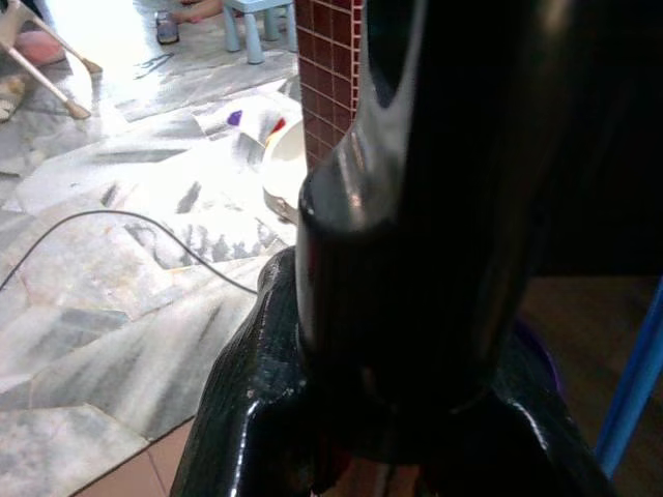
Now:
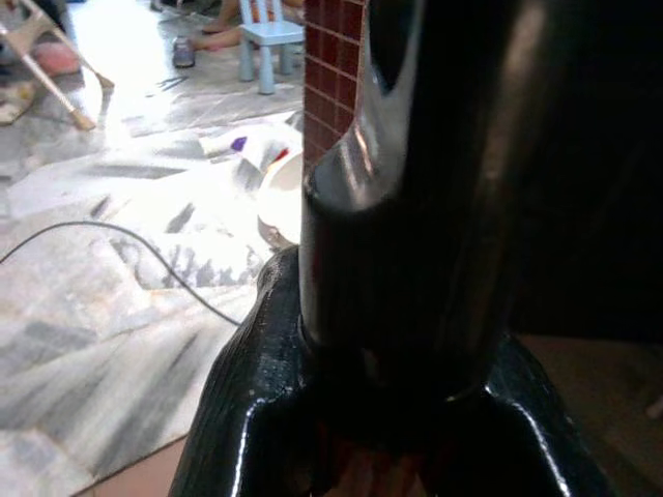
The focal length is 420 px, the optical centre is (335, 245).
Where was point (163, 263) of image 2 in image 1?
[178, 243]
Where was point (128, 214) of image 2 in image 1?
[138, 199]
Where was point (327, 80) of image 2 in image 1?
[321, 50]
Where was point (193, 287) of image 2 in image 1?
[210, 263]
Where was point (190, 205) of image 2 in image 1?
[196, 184]
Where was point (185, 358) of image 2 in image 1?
[213, 329]
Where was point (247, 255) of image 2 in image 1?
[257, 227]
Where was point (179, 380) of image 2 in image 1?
[210, 349]
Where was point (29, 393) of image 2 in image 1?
[75, 374]
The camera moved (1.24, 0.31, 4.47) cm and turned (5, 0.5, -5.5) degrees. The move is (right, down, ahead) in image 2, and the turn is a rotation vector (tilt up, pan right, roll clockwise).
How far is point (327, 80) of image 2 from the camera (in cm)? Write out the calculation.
Same point in image 1: (321, 50)
Lens distortion: small
Without the rotation = (321, 50) rotated by (-5, -0.5, 5.5) degrees = (334, 92)
Parallax in y = 92 − 80 = 12 px
Pixels from centre = 92 − 245 = -153 px
Depth = (focal length × move down − pixels from centre × move ahead) ÷ parallax = (420 × 0.31 − (-153) × 4.47) ÷ 12 = (130.2 − (-683.91)) ÷ 12 = 814.11 ÷ 12 = 67.8 cm
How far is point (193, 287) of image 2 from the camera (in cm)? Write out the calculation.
Same point in image 1: (210, 263)
Lens distortion: small
Without the rotation = (210, 263) rotated by (-5, -0.5, 5.5) degrees = (202, 288)
Parallax in x = 202 − 193 = 9 px, too small to triangulate
Depth by eye ≈ 111.9 cm
